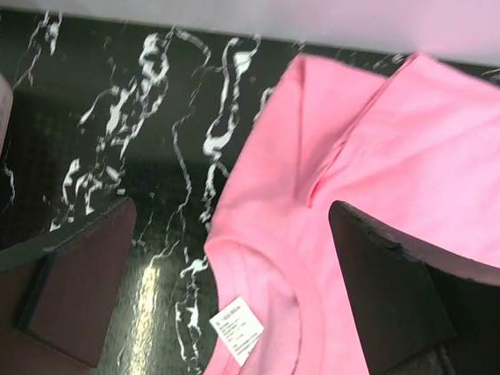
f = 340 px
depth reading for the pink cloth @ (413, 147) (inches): 11
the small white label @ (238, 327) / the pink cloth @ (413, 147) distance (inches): 8
